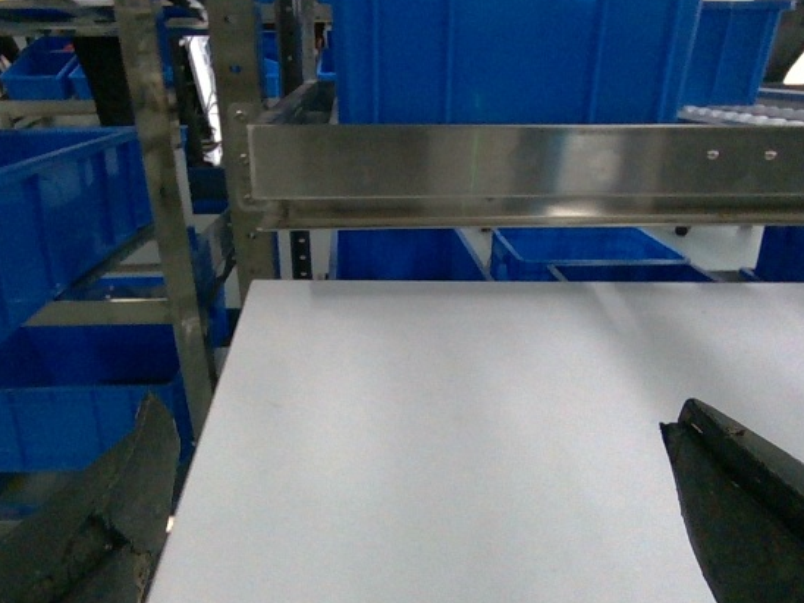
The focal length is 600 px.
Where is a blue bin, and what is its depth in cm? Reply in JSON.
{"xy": [552, 33], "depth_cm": 53.4}
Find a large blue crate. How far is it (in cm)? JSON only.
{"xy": [3, 216], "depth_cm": 62.9}
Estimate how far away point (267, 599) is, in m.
0.343
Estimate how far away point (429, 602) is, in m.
0.341
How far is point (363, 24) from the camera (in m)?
0.511
